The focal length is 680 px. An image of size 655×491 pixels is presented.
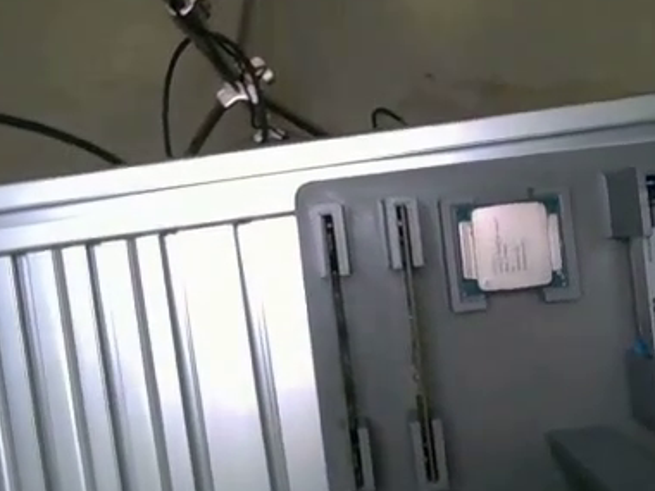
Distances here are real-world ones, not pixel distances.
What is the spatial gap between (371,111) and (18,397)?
3.090 feet

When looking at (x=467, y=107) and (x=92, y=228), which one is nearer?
(x=92, y=228)

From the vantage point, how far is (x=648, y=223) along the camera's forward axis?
31.1 centimetres

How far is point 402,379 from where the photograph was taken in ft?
1.141

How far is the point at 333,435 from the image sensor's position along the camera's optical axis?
347mm

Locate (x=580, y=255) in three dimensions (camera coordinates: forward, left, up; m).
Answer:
(0.347, -0.131, -0.005)

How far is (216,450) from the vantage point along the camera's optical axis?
0.360 m

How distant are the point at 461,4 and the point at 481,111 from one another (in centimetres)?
19.7

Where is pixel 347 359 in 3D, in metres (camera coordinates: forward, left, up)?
(0.347, -0.010, -0.058)

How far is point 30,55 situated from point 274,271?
1.070 m

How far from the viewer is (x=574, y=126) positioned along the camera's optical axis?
356mm

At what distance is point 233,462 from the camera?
0.360 m

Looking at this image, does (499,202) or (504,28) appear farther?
(504,28)

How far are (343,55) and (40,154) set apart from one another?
57.0 cm

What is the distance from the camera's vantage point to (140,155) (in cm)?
121.8

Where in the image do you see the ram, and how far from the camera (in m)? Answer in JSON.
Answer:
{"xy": [417, 347], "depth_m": 0.344}

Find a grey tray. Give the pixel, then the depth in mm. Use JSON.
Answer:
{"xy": [521, 405], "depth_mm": 347}

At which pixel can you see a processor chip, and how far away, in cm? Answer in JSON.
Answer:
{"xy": [514, 247], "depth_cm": 33.5}

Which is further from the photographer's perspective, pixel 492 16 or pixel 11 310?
pixel 492 16

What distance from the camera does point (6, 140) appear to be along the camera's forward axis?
1.229 m
